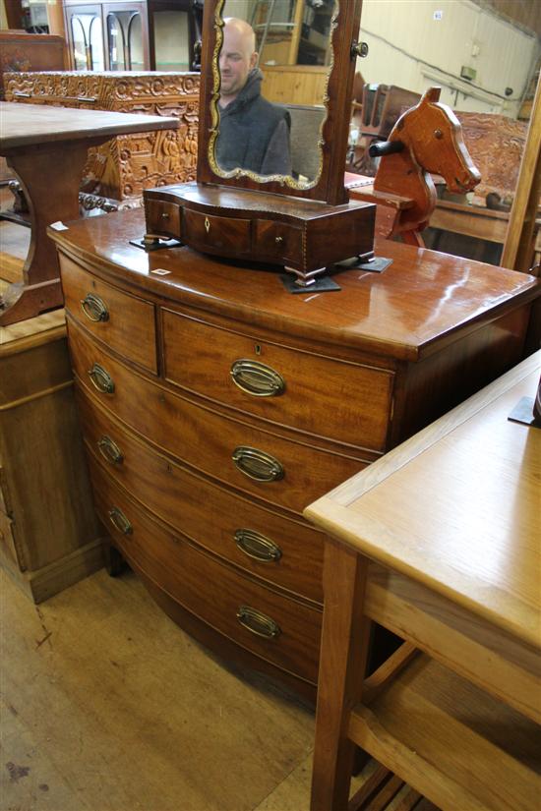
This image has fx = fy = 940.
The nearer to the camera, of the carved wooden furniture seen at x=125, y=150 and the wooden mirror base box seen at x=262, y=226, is the wooden mirror base box.
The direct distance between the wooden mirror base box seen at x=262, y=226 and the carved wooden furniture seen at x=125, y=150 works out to 1.05 metres.
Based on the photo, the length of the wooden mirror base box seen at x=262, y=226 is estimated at 0.47 metres.
